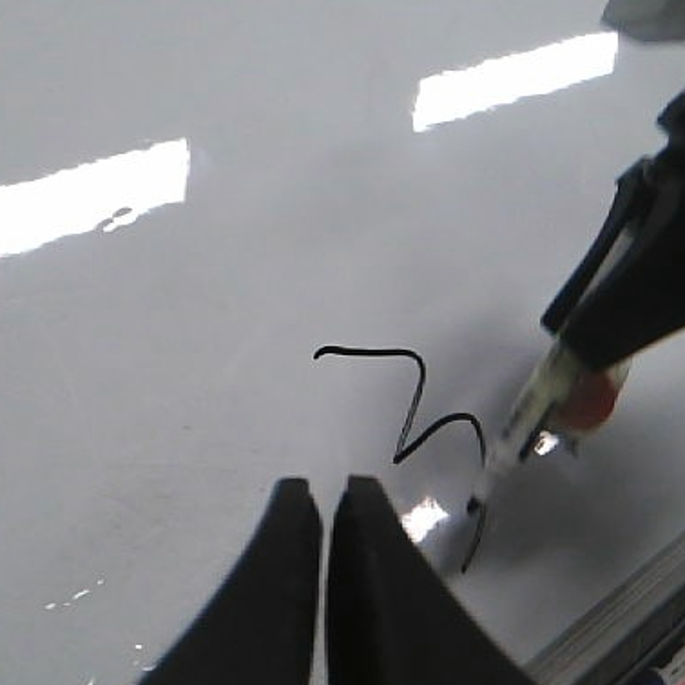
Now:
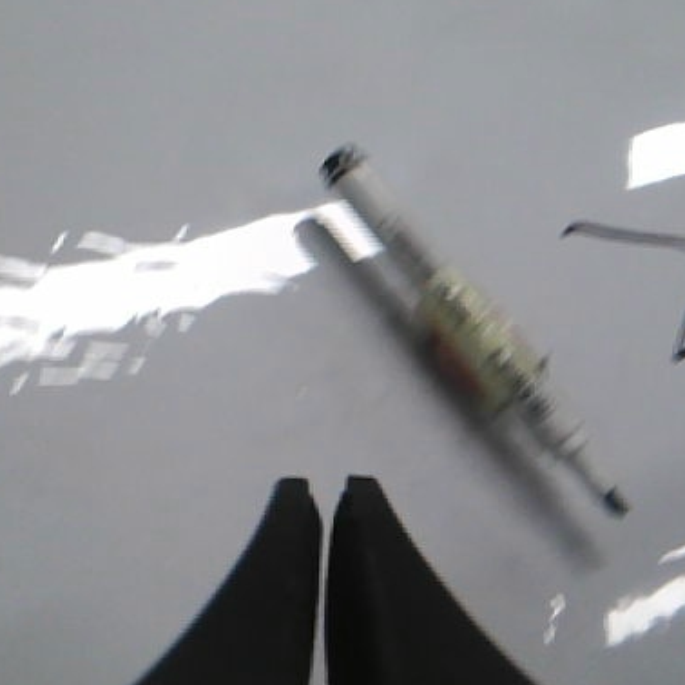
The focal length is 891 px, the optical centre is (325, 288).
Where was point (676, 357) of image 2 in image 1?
[399, 457]
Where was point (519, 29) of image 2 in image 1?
[277, 169]
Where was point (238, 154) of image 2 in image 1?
[37, 326]
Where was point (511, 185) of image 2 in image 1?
[271, 321]
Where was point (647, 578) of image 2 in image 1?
hidden
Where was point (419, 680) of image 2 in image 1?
on the gripper
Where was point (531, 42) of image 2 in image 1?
[288, 180]
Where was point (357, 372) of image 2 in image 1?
[147, 513]
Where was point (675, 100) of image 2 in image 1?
[403, 222]
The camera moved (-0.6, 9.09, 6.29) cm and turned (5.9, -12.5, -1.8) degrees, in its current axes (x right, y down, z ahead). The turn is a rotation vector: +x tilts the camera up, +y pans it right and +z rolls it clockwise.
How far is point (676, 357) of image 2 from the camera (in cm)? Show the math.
Match in image 1: (399, 457)
Lens distortion: small
With the camera's turn undone = (399, 457) rotated by (-5.9, 12.5, 1.8) degrees = (599, 570)
Shift in y = 570 - 357 = 213 px
Pixels from centre = 570 - 288 = 282 px
Depth = (focal length · move down - pixels from centre · move ahead) / shift = (891 · 9.09 - 282 · 6.29) / 213 = (8099.19 - 1773.78) / 213 = 6325.41 / 213 = 29.7 cm
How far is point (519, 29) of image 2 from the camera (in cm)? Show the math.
Match in image 1: (277, 169)
Lens distortion: small
With the camera's turn undone = (277, 169) rotated by (-5.9, 12.5, 1.8) degrees = (475, 263)
Shift in y = 263 - 29 = 234 px
Pixels from centre = 263 - 288 = -25 px
Depth = (focal length · move down - pixels from centre · move ahead) / shift = (891 · 9.09 - (-25) · 6.29) / 234 = (8099.19 - (-157.25)) / 234 = 8256.44 / 234 = 35.3 cm
